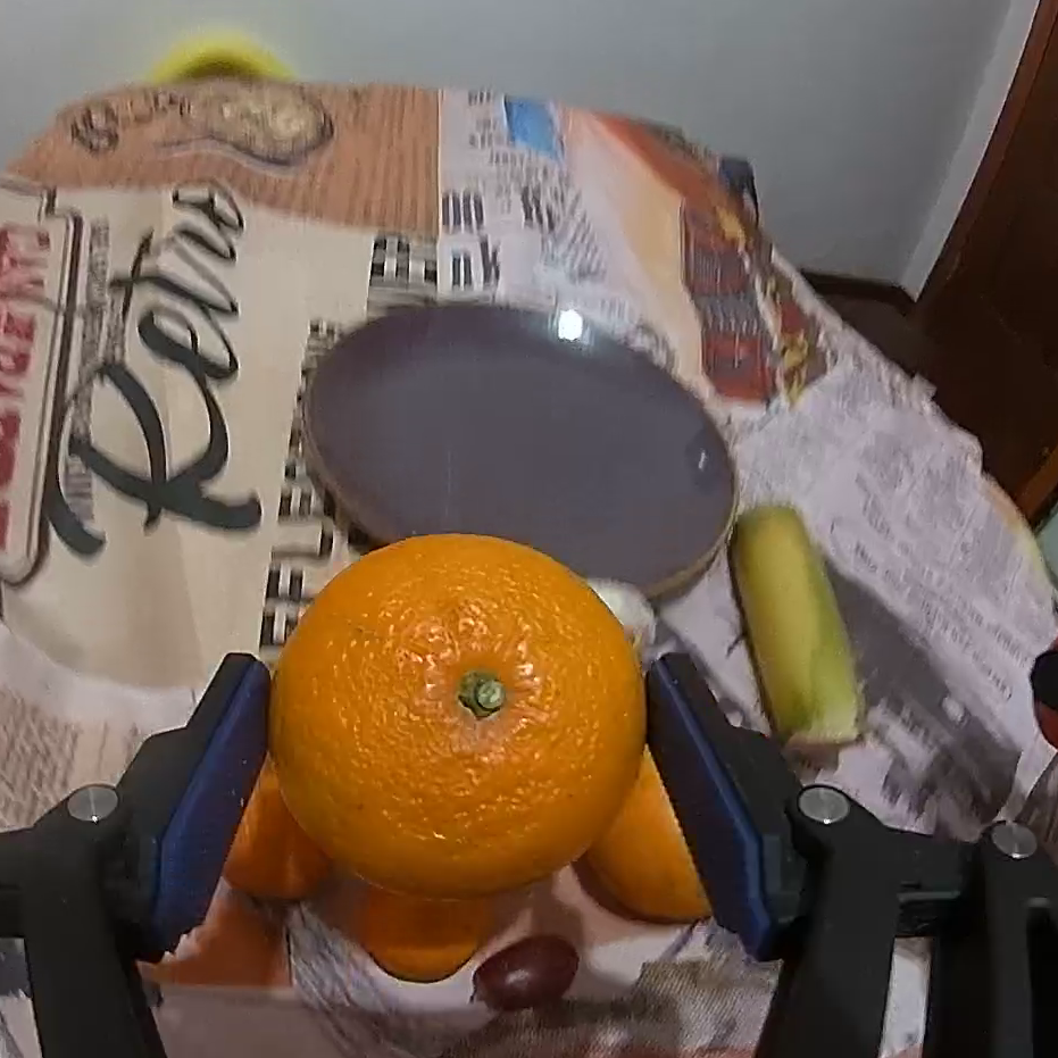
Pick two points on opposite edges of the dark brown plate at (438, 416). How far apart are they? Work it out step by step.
True span ≈ 19.5 cm
Opposite edges: (307, 391), (736, 479)
Span in the image = √((736 - 307)² + (479 - 391)²) = 438 px
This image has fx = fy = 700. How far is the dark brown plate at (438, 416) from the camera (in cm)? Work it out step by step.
Distance from the camera = focal length × true span / span in the image = 700 × 19.5 / 438 = 31.2 cm
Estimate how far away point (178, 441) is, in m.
0.281
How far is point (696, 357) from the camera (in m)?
0.398
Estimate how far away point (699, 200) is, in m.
0.559
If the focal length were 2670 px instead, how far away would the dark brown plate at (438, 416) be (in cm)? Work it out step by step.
Distance from the camera = focal length × true span / span in the image = 2670 × 19.5 / 438 = 118.9 cm
